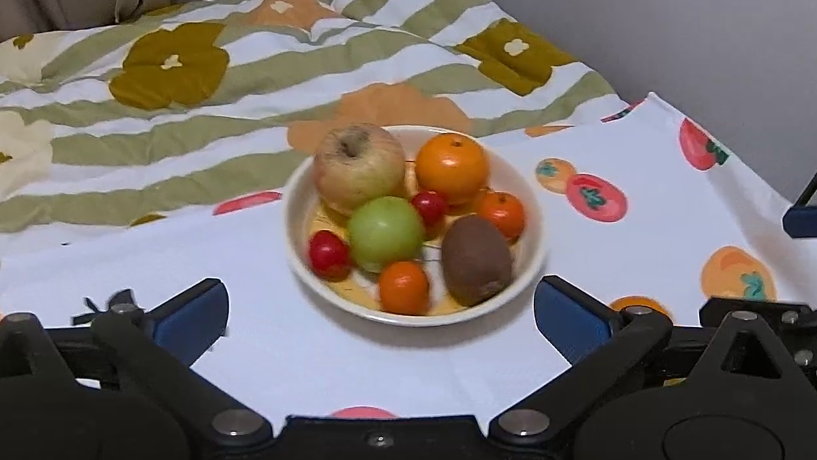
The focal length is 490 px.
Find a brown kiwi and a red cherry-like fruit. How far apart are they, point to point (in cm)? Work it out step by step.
Brown kiwi: pixel (476, 253), depth ≈ 31.2 cm
Red cherry-like fruit: pixel (327, 253), depth ≈ 32.6 cm
Gap in the image plane ≈ 9.9 cm
Depth gap = 32.6 - 31.2 = 1.4 cm
Straight-line distance = √(gap in the image plane² + depth gap²) = √(9.9² + 1.4²) = 10.0 cm
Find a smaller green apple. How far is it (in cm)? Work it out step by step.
Pixel: (385, 230)
Opposite edges: (350, 246), (420, 217)
Apparent span = √((420 - 350)² + (246 - 217)²) = 76 px
Actual span ≈ 5.1 cm
Depth = focal length × actual span / apparent span = 490 × 5.1 / 76 = 32.9 cm
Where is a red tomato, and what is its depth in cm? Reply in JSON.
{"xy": [595, 197], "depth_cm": 41.0}
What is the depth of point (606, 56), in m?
1.077
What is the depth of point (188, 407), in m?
0.064
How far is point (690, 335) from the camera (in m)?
0.085
